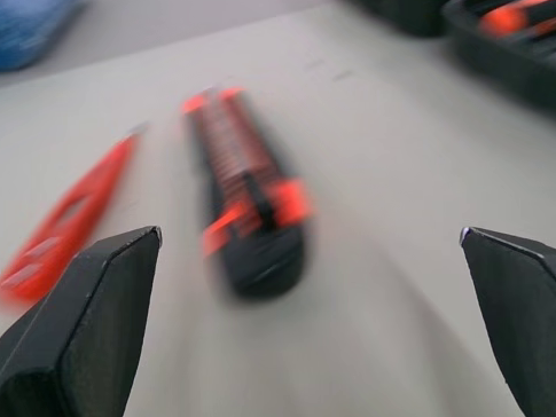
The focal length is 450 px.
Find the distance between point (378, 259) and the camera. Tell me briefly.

The camera sees point (378, 259) at a depth of 0.155 m.

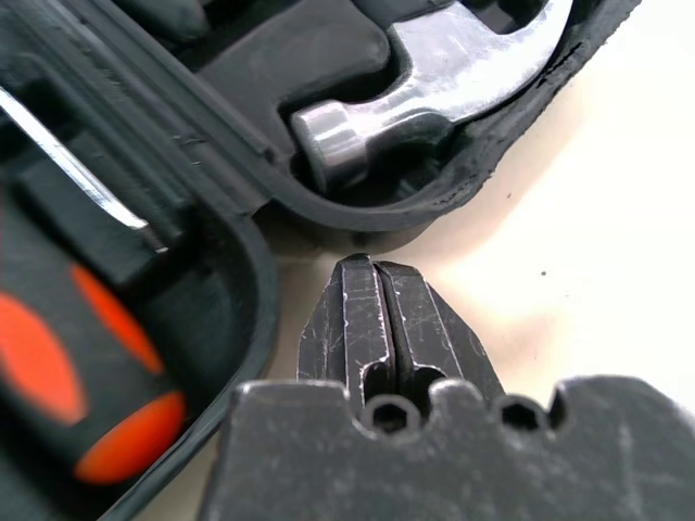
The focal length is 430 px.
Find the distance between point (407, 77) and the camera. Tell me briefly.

The camera sees point (407, 77) at a depth of 0.109 m.

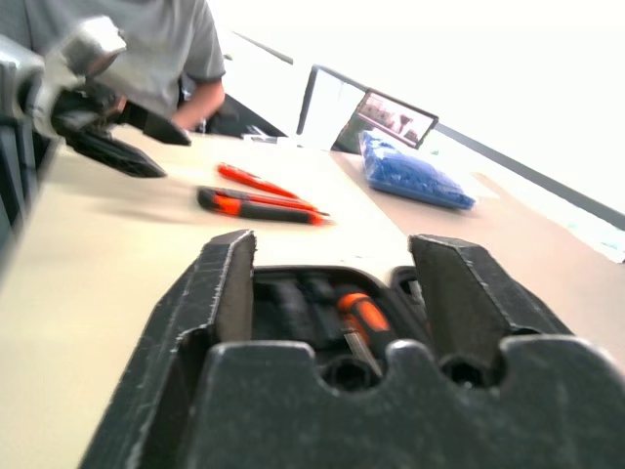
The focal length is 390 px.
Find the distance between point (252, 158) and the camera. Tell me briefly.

The camera sees point (252, 158) at a depth of 0.563 m.

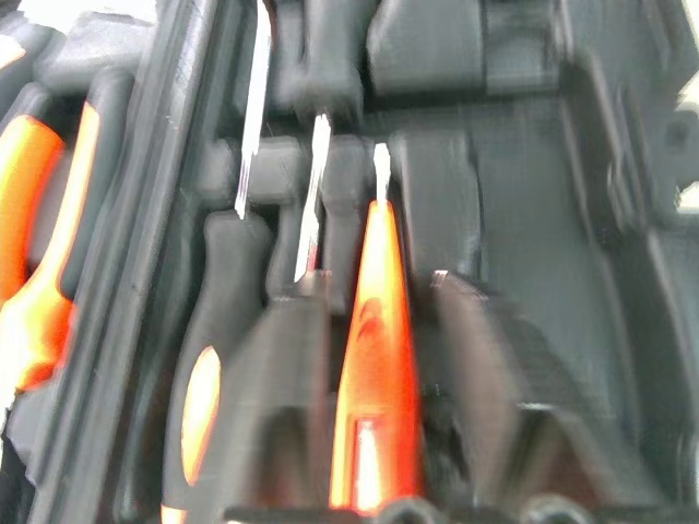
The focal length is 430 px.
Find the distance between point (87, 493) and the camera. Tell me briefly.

The camera sees point (87, 493) at a depth of 0.099 m.

